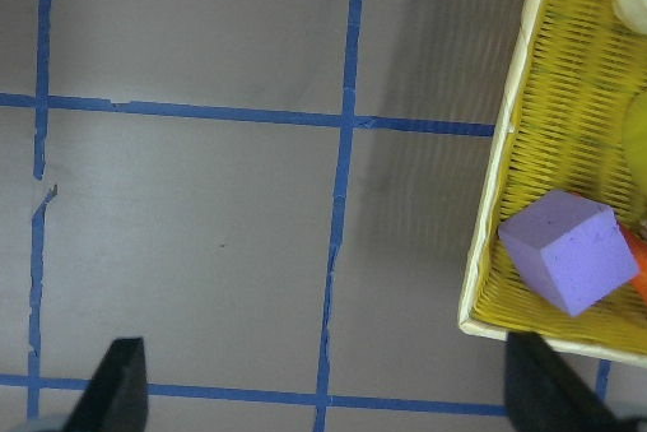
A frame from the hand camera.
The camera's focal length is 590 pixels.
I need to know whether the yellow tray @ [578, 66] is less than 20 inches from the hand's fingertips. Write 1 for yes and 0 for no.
1
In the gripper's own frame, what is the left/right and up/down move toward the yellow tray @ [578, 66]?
8.7 inches to the right; 3.1 inches up
